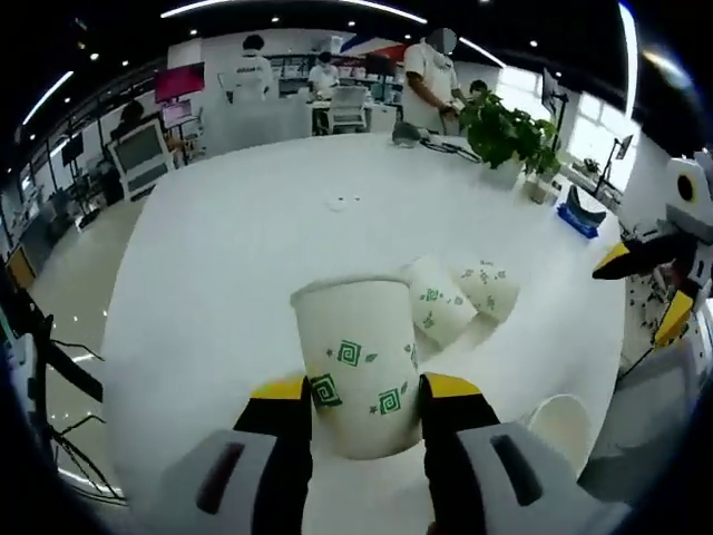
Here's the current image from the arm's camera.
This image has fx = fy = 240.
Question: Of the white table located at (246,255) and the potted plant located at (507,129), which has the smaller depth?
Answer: white table

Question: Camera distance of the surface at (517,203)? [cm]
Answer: 55.8

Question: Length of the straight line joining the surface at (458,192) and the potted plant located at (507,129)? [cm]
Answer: 26.8

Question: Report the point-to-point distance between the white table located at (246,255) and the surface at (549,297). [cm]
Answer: 48.9

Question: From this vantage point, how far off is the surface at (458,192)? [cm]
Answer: 54.5

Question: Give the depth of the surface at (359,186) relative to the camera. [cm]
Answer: 50.6

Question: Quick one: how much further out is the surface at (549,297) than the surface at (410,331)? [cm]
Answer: 19.0

